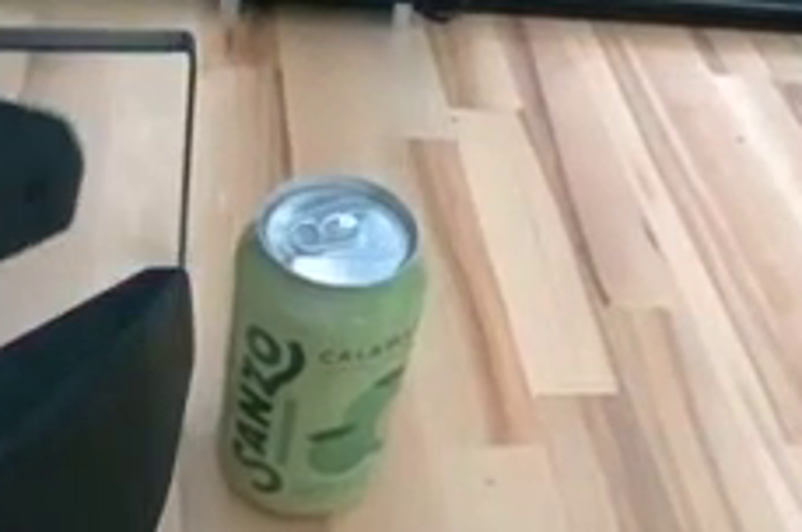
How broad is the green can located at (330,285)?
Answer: 6 centimeters
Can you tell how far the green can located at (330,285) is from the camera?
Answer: 36 centimeters
